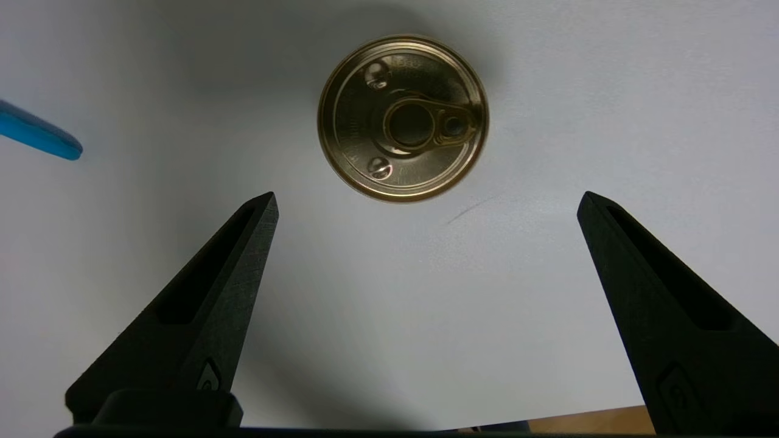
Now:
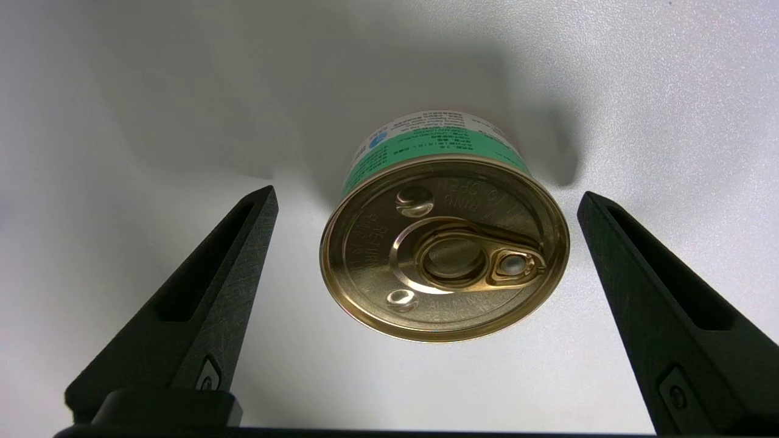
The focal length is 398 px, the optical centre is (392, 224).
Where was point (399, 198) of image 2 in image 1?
[367, 73]
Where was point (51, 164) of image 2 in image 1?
[129, 100]
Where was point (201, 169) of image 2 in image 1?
[234, 97]
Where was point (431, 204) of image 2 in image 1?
[389, 77]
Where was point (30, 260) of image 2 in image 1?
[105, 186]
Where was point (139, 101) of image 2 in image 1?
[193, 45]
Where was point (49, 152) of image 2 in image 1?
[129, 90]
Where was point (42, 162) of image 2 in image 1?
[123, 98]
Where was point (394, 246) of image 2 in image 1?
[368, 116]
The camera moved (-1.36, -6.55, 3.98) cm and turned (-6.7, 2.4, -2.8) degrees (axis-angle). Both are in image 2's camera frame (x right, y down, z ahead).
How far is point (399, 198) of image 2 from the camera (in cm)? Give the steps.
Same point in image 1: (367, 73)
Lens distortion: small
Without the rotation = (367, 73) rotated by (6.7, -2.4, 2.8) degrees = (357, 15)
Disparity in y = 15 - 198 = -183 px
Pixels from centre = 15 - 224 = -209 px
Depth = (focal length * move down - pixels from centre * move ahead) / disparity = (398 * (-6.55) - (-209) * 3.98) / (-183) = (-2606.9 - (-831.82)) / (-183) = -1775.08 / (-183) = 9.7 cm
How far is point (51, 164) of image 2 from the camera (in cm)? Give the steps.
Same point in image 1: (129, 100)
Lens distortion: small
Without the rotation = (129, 100) rotated by (6.7, -2.4, 2.8) degrees = (99, 28)
Disparity in y = 28 - 164 = -136 px
Pixels from centre = 28 - 224 = -196 px
Depth = (focal length * move down - pixels from centre * move ahead) / disparity = (398 * (-6.55) - (-196) * 3.98) / (-136) = (-2606.9 - (-780.08)) / (-136) = -1826.82 / (-136) = 13.4 cm
